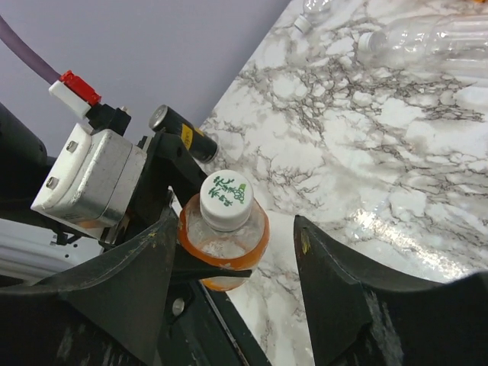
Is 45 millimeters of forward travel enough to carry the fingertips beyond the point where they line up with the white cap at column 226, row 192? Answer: Yep.
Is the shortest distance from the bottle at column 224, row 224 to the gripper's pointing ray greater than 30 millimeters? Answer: Nope.
